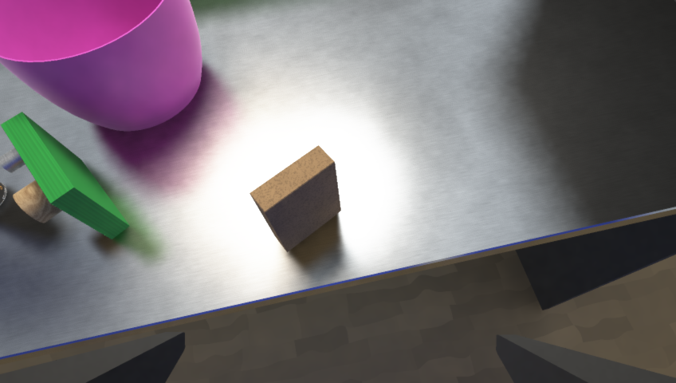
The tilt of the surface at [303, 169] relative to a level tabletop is 0 degrees.
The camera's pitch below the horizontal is 62 degrees.
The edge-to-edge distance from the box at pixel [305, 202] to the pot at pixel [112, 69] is 234 mm.
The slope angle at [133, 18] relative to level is 73 degrees.
